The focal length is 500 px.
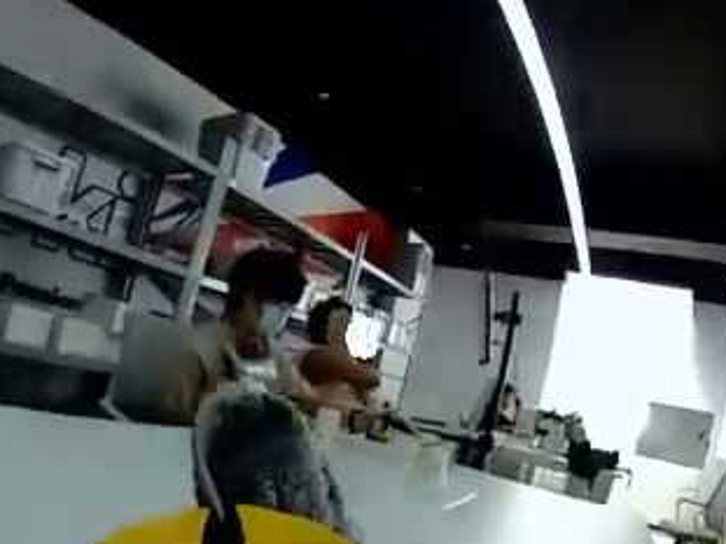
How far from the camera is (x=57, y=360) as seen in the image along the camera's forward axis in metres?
1.942

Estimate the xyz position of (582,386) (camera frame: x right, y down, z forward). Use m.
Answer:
(2.565, 1.240, 5.139)

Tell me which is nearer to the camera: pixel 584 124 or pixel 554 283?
pixel 584 124

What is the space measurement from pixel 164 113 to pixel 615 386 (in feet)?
17.027

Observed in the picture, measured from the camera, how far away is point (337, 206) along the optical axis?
190.35 inches

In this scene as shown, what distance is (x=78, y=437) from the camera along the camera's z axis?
76.0 cm

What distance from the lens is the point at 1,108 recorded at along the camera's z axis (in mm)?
2088

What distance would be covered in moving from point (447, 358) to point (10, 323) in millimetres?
4651

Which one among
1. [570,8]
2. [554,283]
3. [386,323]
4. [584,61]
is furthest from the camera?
[554,283]

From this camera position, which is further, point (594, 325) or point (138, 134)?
point (594, 325)

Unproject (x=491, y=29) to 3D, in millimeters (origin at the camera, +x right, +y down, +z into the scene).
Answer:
(822, -1392, 2588)

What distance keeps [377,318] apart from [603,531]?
3.629 meters

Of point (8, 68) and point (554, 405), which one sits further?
point (554, 405)

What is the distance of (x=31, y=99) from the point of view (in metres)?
2.002

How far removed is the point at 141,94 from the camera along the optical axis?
294.9 cm

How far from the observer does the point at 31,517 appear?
1.332 ft

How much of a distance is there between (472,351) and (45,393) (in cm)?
443.7

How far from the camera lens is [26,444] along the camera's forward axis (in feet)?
2.002

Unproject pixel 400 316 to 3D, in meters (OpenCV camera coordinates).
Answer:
(0.399, 0.460, 5.193)

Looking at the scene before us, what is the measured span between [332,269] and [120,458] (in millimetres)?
3600

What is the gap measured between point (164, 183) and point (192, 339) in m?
1.894

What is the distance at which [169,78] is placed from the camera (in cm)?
311.9

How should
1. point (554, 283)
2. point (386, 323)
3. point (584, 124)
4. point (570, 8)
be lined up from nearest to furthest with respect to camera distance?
point (570, 8), point (584, 124), point (386, 323), point (554, 283)
